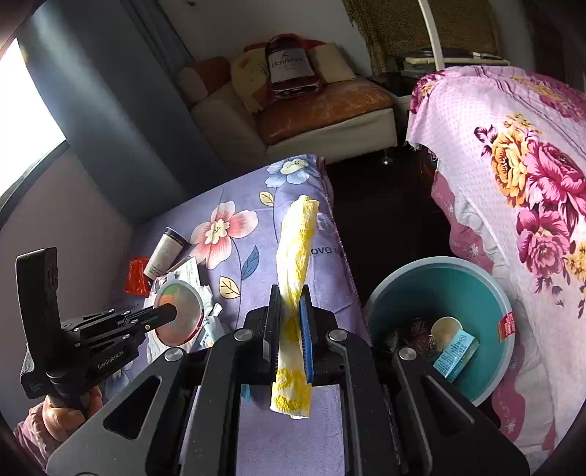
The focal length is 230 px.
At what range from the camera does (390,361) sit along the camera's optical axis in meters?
0.067

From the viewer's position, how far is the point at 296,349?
10.1 cm

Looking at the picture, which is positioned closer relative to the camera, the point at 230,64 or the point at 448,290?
the point at 448,290

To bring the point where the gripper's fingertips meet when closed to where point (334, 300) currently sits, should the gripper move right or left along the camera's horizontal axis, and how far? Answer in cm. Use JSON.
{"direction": "right", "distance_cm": 5.2}

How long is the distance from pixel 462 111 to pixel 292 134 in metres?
0.730

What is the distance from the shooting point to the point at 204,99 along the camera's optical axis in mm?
825

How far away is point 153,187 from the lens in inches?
24.11

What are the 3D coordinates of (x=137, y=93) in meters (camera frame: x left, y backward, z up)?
(0.500, -0.504, 0.472)

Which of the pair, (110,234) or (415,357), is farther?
(110,234)

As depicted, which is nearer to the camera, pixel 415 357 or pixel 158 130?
pixel 415 357

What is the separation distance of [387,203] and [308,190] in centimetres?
71.9

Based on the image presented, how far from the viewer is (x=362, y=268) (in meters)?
0.842

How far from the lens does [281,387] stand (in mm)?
92

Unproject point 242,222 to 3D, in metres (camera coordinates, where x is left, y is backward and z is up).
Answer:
(0.088, -0.416, 0.026)

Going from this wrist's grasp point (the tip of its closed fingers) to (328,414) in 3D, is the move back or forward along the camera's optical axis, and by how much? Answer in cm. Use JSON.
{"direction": "forward", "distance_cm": 4.1}

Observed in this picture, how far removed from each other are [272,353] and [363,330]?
206mm

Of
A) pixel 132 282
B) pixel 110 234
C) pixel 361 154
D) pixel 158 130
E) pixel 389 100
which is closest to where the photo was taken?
pixel 132 282

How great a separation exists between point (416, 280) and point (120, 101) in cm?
83.2

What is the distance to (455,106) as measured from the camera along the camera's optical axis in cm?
32.8

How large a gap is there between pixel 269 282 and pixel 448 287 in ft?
0.947

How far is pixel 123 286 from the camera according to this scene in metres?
0.461

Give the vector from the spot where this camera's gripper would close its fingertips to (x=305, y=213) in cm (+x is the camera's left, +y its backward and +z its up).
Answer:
(-0.8, -0.1, 5.0)

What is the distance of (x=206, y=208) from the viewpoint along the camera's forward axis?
0.506m

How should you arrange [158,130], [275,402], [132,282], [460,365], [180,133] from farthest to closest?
1. [180,133]
2. [158,130]
3. [132,282]
4. [460,365]
5. [275,402]

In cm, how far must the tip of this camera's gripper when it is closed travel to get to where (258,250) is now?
23.1

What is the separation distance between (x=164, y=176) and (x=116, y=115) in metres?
0.261

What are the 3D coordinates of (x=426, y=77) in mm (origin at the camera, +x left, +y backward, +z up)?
(-394, -436, 454)
